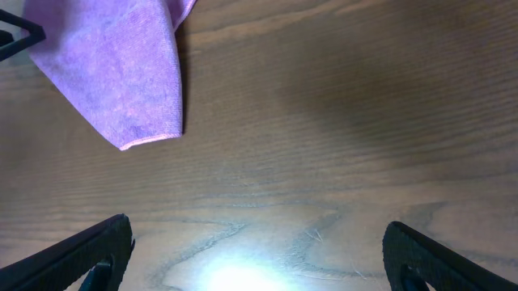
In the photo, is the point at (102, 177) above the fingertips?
Yes.

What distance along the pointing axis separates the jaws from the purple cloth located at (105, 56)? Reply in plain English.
Only counting the approach direction, the purple cloth is forward of the fingertip plane by 23.5 centimetres.

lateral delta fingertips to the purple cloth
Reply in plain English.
To be in line with the purple cloth, the fingertips should slide 17.1 centimetres left.

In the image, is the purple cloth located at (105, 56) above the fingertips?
Yes.

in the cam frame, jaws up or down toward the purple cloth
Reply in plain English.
In the camera picture, the vertical way to aim at the purple cloth is up.

